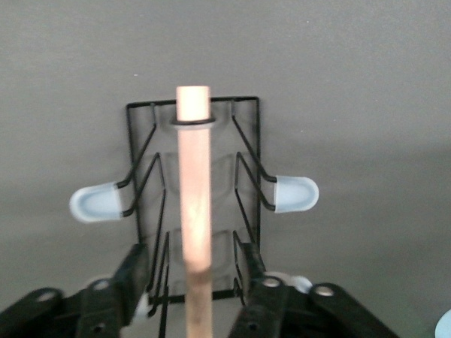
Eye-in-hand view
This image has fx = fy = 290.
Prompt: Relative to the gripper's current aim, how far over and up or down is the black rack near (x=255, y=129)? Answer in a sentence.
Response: Relative to where the gripper currently aims, the black rack near (x=255, y=129) lies 2.2 inches to the right and 3.2 inches up.

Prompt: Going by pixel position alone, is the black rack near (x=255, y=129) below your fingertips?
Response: No.

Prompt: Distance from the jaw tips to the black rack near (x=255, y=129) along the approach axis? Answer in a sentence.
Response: To be level with the black rack near (x=255, y=129), the gripper must still advance 5.9 inches.

